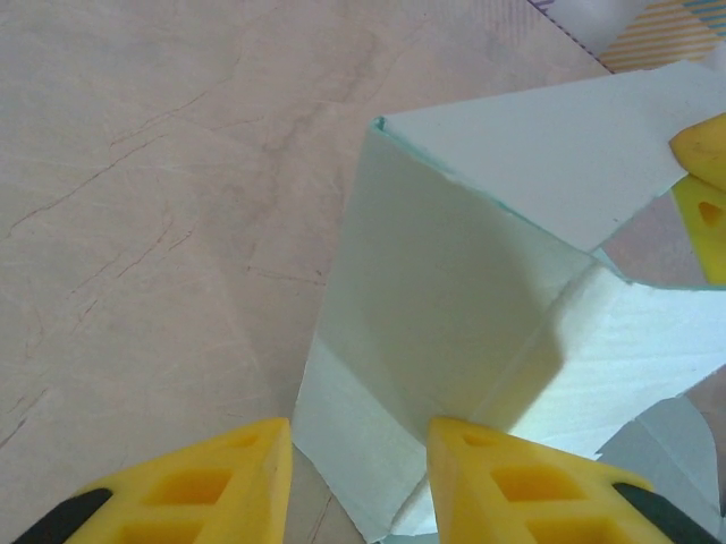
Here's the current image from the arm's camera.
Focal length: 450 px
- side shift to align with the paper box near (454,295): right 0.6 inches
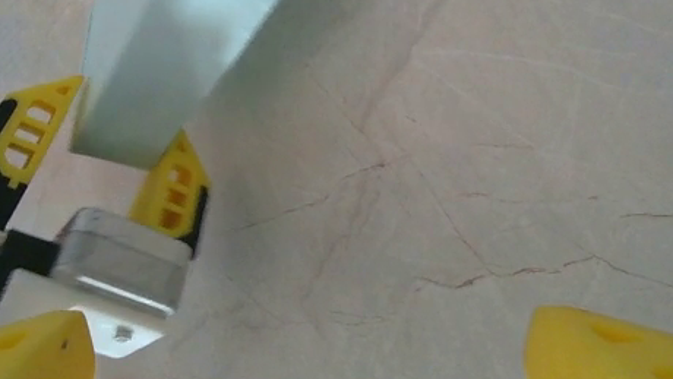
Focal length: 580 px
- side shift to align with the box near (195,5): left 1.5 inches
